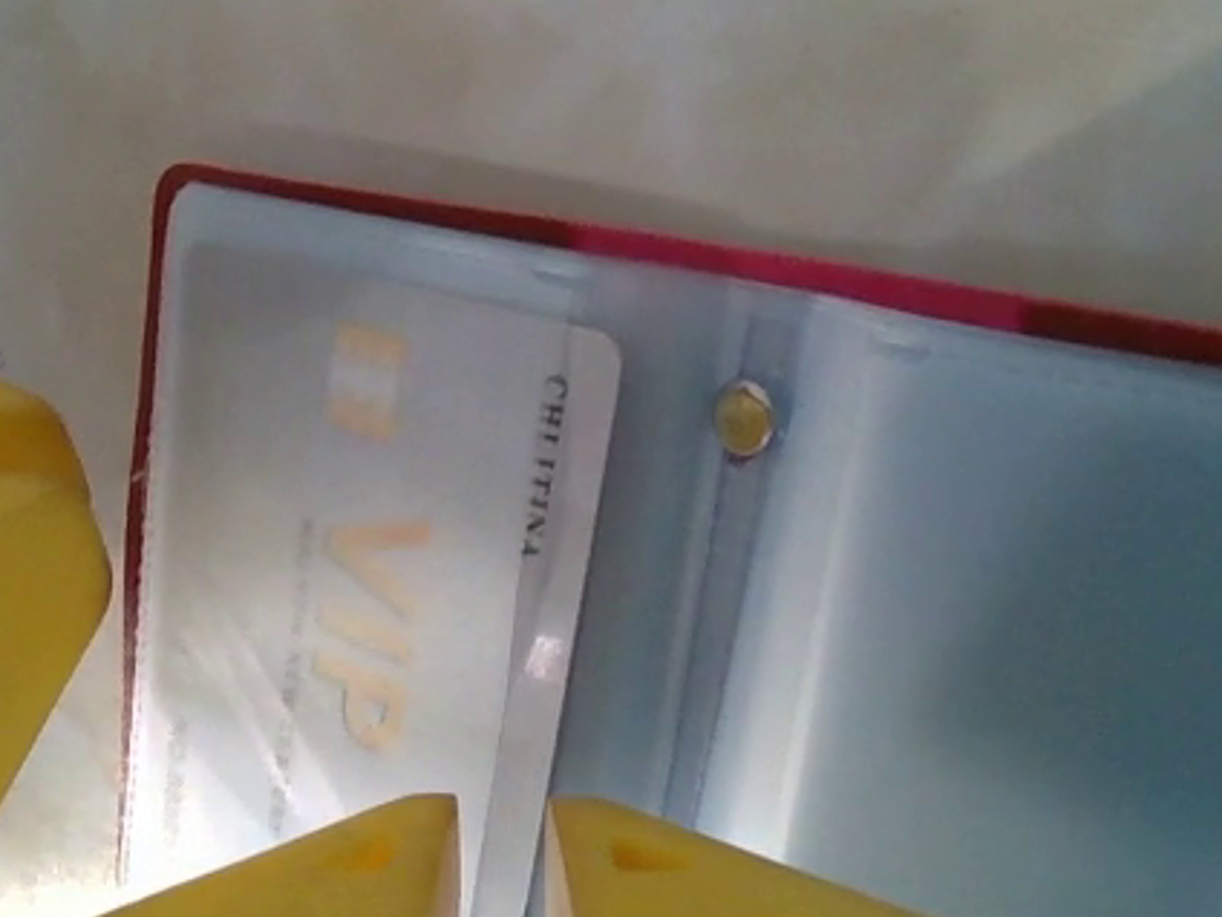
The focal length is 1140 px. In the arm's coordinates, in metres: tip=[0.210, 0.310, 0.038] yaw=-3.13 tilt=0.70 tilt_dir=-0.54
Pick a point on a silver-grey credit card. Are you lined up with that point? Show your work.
Silver-grey credit card: pixel (355, 557)
Spot straight below the gripper: (660, 748)
Error right in the picture ≈ -0.041 m
Error up in the picture ≈ 0.014 m
Picture right, in the arm's axes = (cos(yaw), sin(yaw)) = (cos(-3.13), sin(-3.13)) = (-1.000, -0.012)
Picture up, in the arm's axes = (-sin(yaw), cos(yaw)) = (0.012, -1.000)
Move = error right × picture right + error up × picture up = -0.041 × (-1.000, -0.012) + 0.014 × (0.012, -1.000) = (0.041, -0.014) m
Goal = tip + move = (0.210, 0.310) + (0.041, -0.014) = (0.251, 0.296) m
Length of the move = √(0.041² + (-0.014)²) = 0.043 m
Lined up (within 0.02 m)? 0.043 ≥ 0.02, so no
